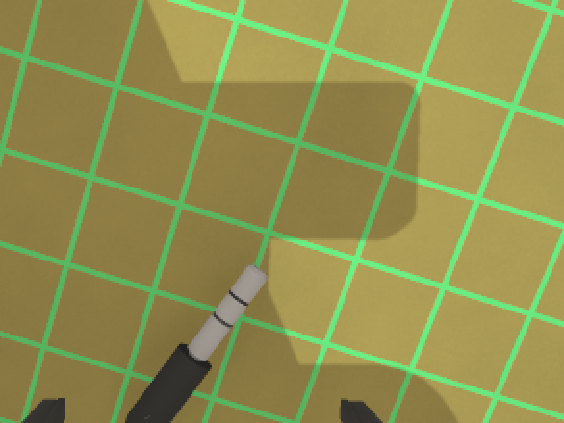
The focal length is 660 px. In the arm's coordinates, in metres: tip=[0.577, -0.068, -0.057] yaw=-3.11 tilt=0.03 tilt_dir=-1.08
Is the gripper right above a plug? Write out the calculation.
Plug: at (187, 368)
Where the gripper would land: (203, 375)
Gap right in the picture ≈ -0.004 m
Gap up in the picture ≈ 0.006 m
Picture right, in the arm's axes = (cos(yaw), sin(yaw)) = (cos(-3.11), sin(-3.11)) = (-1.000, -0.032)
Picture up, in the arm's axes = (-sin(yaw), cos(yaw)) = (0.032, -1.000)
Move = gap right * picture right + gap up * picture up = -0.004 * (-1.000, -0.032) + 0.006 * (0.032, -1.000) = (0.004, -0.006) m
Goal = tip + move = (0.577, -0.068) + (0.004, -0.006) = (0.581, -0.074) m
Length of the move = sqrt(0.004^2 + (-0.006)^2) = 0.007 m
Lined up (within 0.02 m)? 0.007 < 0.02, so yes
